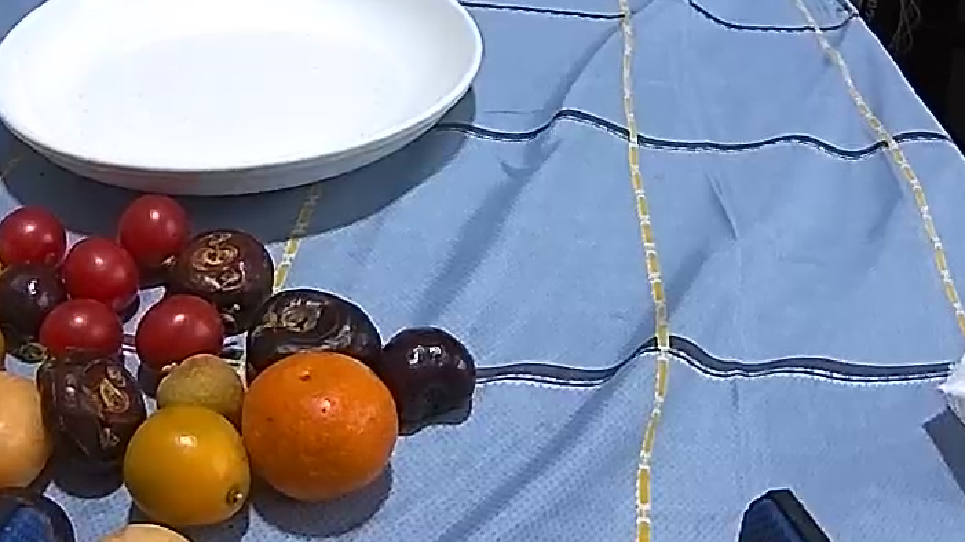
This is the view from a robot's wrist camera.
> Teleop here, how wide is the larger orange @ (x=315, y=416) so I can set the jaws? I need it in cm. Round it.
5
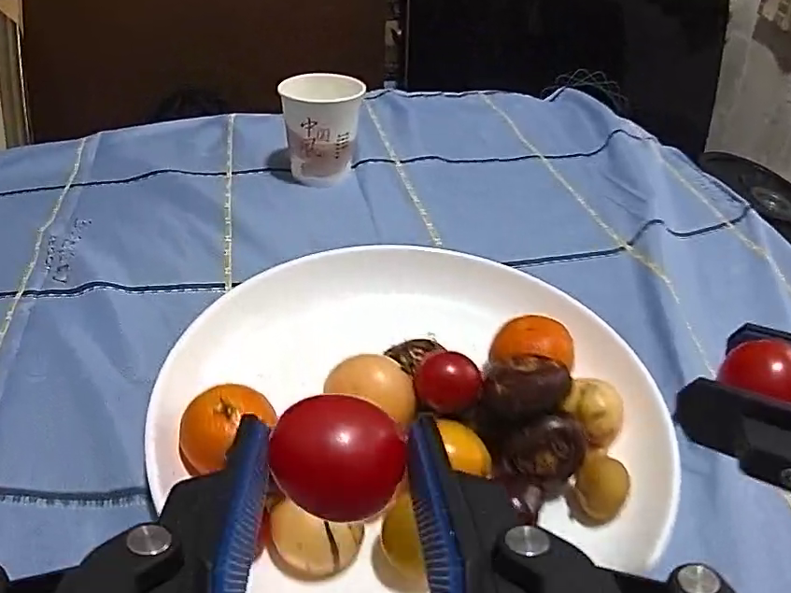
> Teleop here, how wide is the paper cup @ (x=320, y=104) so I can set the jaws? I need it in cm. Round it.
6
